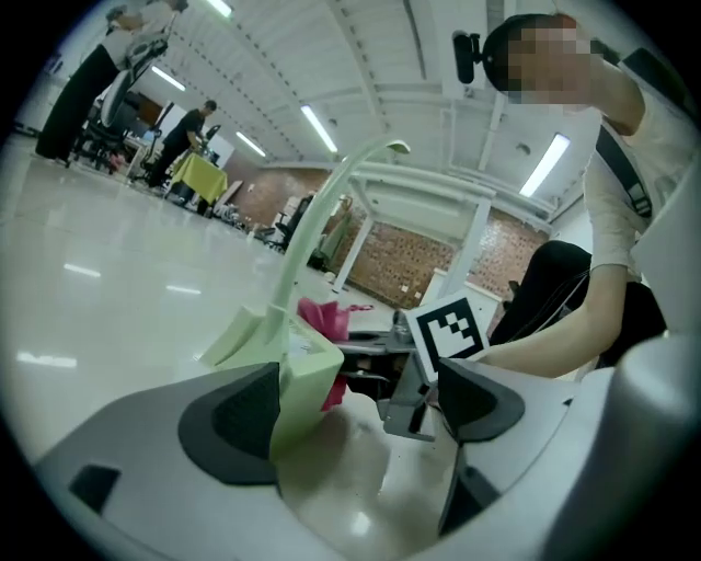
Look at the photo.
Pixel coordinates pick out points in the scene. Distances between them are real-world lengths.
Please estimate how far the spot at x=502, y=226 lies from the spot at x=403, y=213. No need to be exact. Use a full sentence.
Taking depth into account, the spot at x=502, y=226 and the spot at x=403, y=213 are 2.7 m apart.
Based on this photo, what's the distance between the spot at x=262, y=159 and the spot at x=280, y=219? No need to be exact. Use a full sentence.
A straight line from the spot at x=262, y=159 to the spot at x=280, y=219 would be 4.4 m long.
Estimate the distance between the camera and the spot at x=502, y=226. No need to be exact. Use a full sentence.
In camera coordinates, the spot at x=502, y=226 has a depth of 2.3 m.
